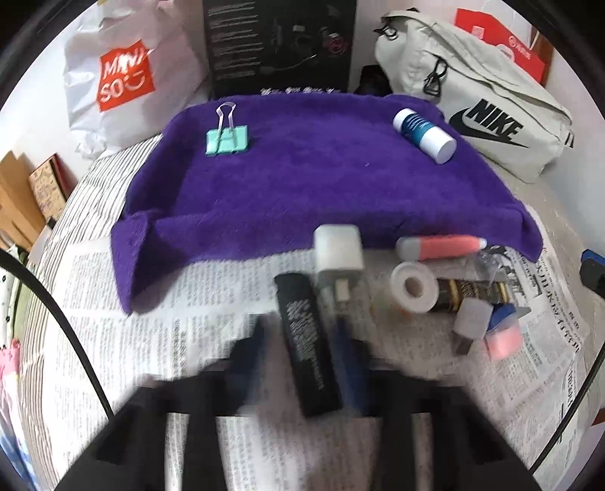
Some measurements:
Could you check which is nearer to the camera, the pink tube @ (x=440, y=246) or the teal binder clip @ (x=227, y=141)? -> The pink tube, it seems.
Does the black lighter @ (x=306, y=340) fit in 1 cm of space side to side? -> No
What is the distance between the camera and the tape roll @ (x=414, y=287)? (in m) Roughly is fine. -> 0.11 m.
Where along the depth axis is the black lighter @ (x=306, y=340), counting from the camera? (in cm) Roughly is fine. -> Roughly 11 cm from the viewpoint.
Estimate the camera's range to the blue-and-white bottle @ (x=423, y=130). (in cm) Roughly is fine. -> About 20 cm.
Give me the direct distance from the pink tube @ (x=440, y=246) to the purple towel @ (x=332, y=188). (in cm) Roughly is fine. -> Estimated: 9 cm.
